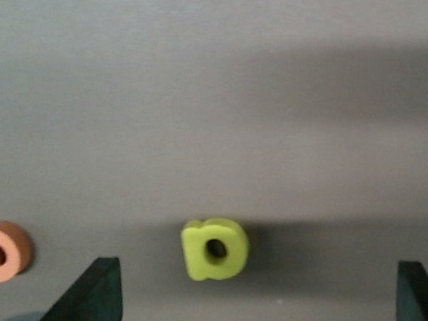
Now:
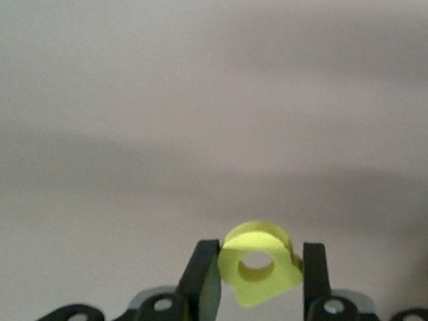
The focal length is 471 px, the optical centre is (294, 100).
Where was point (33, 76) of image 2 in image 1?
[360, 142]
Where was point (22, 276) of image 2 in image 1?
out of view
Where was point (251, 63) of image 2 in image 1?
out of view
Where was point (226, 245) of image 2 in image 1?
moved
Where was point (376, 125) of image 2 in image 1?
out of view
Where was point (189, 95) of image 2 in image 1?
out of view
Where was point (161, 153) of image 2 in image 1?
out of view
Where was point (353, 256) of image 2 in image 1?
out of view
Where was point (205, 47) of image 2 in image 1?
out of view
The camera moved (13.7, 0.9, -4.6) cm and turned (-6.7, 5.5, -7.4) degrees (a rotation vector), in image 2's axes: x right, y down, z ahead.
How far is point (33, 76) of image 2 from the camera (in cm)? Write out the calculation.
In image 1: (360, 142)
Lens distortion: small
Without the rotation = (360, 142) rotated by (6.7, -5.5, 7.4) degrees = (312, 92)
Parallax in x = 312 − 33 = 279 px
Pixels from centre = 312 − 294 = 18 px
Depth = (focal length × move right − pixels from centre × move ahead) ÷ parallax = (471 × 13.7 − 18 × (-4.6)) ÷ 279 = (6452.7 − (-82.8)) ÷ 279 = 6535.5 ÷ 279 = 23.4 cm
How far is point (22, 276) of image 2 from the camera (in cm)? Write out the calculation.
In image 1: out of view, so can't triangulate
Depth ≈ 26.8 cm
